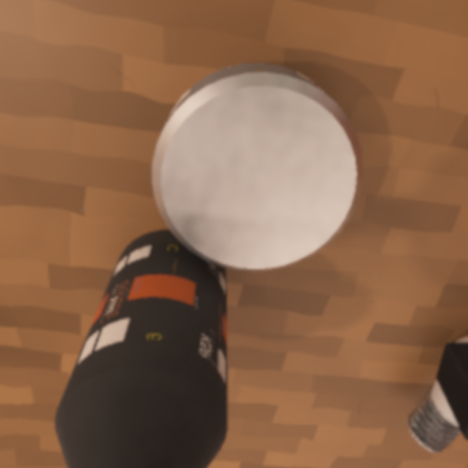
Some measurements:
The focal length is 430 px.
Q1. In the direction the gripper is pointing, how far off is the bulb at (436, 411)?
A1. About 9.2 centimeters.

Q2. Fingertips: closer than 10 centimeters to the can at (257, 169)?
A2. Yes.

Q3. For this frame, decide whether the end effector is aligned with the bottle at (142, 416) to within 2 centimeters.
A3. No.

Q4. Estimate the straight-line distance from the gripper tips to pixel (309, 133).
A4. About 9.3 centimeters.

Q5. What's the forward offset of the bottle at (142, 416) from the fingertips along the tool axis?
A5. About 0.9 centimeters.

